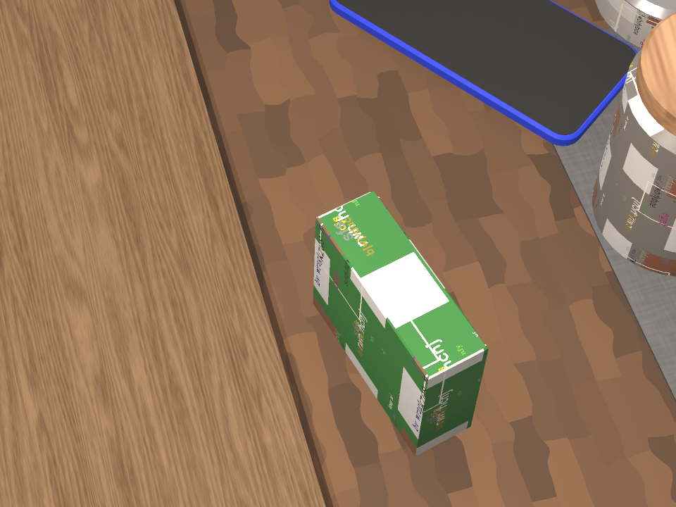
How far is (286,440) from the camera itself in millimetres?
1479

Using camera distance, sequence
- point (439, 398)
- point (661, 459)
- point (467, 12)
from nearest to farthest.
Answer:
point (439, 398), point (661, 459), point (467, 12)

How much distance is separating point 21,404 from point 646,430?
2.933 feet

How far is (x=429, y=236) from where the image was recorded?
77.0 centimetres

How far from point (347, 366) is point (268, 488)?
2.443 ft

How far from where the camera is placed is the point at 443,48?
0.821m

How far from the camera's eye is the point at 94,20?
1.746 m

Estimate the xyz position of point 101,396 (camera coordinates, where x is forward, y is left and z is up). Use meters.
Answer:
(1.498, 0.227, -0.136)

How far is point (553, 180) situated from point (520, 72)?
0.210ft

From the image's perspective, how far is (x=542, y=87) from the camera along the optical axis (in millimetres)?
809

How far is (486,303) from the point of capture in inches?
29.55

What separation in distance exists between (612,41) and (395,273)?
0.761 ft

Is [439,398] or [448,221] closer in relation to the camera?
[439,398]

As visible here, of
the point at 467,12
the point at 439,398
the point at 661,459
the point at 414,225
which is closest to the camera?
the point at 439,398

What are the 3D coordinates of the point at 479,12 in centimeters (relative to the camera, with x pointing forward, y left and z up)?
(83.5, -7.6, 12.9)

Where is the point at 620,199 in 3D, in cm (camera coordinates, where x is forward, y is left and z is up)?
(73.3, -13.2, 2.5)

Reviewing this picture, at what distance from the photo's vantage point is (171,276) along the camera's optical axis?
1.572 meters

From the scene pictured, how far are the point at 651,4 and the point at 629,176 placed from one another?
133 millimetres

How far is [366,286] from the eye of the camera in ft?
2.182

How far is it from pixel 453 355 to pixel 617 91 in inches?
9.03

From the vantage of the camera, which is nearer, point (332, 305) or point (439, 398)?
point (439, 398)

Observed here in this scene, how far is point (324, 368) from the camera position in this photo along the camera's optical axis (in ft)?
2.392
